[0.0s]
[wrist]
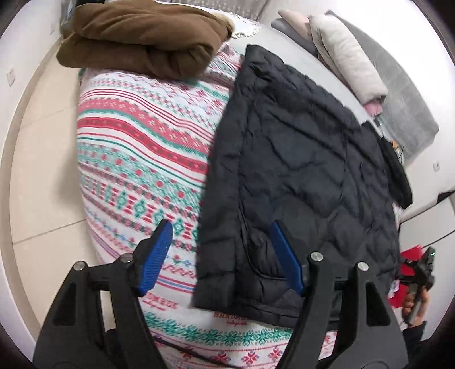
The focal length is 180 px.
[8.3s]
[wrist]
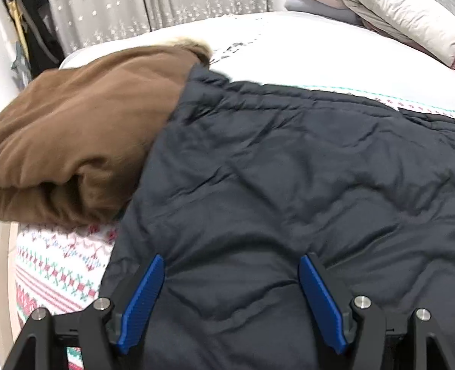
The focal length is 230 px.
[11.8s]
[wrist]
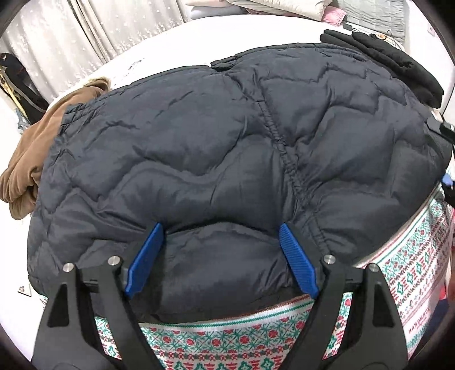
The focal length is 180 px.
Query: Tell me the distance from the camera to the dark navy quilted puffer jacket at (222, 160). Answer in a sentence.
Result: In camera coordinates, the dark navy quilted puffer jacket at (222, 160) has a depth of 12.6 centimeters.
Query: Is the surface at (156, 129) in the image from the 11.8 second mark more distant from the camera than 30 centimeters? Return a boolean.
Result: false
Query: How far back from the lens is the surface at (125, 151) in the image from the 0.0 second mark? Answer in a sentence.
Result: The camera sees the surface at (125, 151) in the image from the 0.0 second mark at a depth of 15.1 centimeters.
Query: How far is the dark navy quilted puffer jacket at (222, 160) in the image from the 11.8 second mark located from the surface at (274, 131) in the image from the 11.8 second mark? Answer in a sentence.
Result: The segment joining the dark navy quilted puffer jacket at (222, 160) in the image from the 11.8 second mark and the surface at (274, 131) in the image from the 11.8 second mark has a length of 5.1 centimeters.
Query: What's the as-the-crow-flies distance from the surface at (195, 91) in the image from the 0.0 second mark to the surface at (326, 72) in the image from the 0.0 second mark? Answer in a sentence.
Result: Between the surface at (195, 91) in the image from the 0.0 second mark and the surface at (326, 72) in the image from the 0.0 second mark, the distance is 125.8 centimeters.
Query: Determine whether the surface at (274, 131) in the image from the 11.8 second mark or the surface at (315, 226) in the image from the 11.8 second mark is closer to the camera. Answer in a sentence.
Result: Depth-wise, of the surface at (274, 131) in the image from the 11.8 second mark and the surface at (315, 226) in the image from the 11.8 second mark, the nearer is the surface at (315, 226) in the image from the 11.8 second mark.
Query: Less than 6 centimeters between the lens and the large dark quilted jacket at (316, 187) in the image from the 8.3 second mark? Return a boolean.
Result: false
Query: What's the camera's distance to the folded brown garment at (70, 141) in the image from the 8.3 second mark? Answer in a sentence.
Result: The depth of the folded brown garment at (70, 141) in the image from the 8.3 second mark is 16.0 centimeters.
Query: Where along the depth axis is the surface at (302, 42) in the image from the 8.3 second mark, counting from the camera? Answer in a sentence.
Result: Along the camera's viewing axis, the surface at (302, 42) in the image from the 8.3 second mark is 61.7 centimeters out.
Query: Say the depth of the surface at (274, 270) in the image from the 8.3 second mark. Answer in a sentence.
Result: From the lens, the surface at (274, 270) in the image from the 8.3 second mark is about 11.0 centimeters away.
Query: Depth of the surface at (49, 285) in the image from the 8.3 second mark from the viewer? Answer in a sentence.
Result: Along the camera's viewing axis, the surface at (49, 285) in the image from the 8.3 second mark is 15.1 centimeters out.
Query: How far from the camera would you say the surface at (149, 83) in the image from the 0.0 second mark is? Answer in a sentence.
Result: Measured from the camera, the surface at (149, 83) in the image from the 0.0 second mark is 20.8 centimeters away.
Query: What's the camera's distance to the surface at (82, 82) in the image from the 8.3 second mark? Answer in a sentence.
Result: Seen from the camera, the surface at (82, 82) in the image from the 8.3 second mark lies at a depth of 28.1 centimeters.
